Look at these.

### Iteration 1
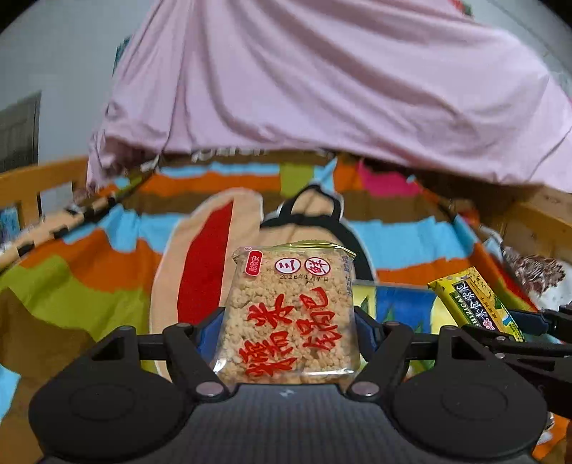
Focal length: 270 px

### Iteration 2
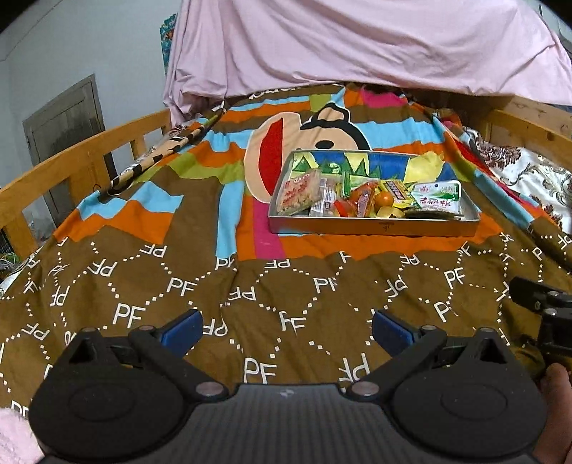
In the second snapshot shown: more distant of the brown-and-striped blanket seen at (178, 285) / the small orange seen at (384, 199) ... The small orange
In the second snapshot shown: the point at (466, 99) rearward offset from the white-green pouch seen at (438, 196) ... 288 mm
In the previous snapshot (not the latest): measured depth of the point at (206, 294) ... 312 mm
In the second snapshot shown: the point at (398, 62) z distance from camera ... 618 mm
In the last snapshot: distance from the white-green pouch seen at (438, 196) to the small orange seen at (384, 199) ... 120 mm
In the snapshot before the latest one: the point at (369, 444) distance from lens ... 40 mm
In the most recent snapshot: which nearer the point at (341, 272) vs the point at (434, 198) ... The point at (341, 272)
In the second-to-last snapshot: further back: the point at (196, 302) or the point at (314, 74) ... The point at (314, 74)
